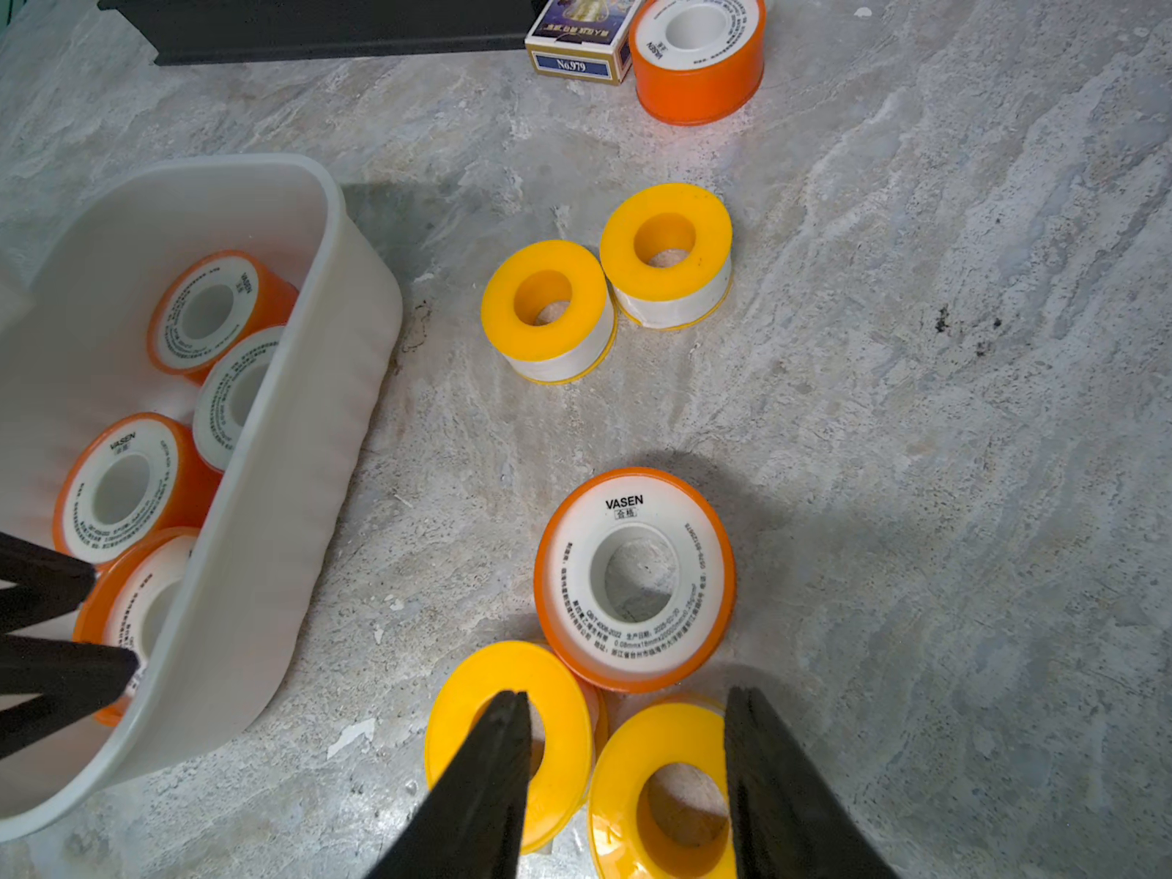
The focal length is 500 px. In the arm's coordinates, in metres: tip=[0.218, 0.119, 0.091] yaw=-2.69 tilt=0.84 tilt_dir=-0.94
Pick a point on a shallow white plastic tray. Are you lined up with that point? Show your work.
Shallow white plastic tray: at (67, 373)
Where the gripper would land if it went straight down: (658, 685)
Offset right in the picture ≈ -0.282 m
Offset up in the picture ≈ 0.121 m
Picture right, in the arm's axes = (cos(yaw), sin(yaw)) = (cos(-2.69), sin(-2.69)) = (-0.900, -0.436)
Picture up, in the arm's axes = (-sin(yaw), cos(yaw)) = (0.436, -0.900)
Move = offset right × picture right + offset up × picture up = -0.282 × (-0.900, -0.436) + 0.121 × (0.436, -0.900) = (0.307, 0.014) m
Target = tip + move = (0.218, 0.119) + (0.307, 0.014) = (0.525, 0.133) m
Distance to move = √(0.307² + 0.014²) = 0.307 m
Lined up (within 0.02 m)? 0.307 ≥ 0.02, so no
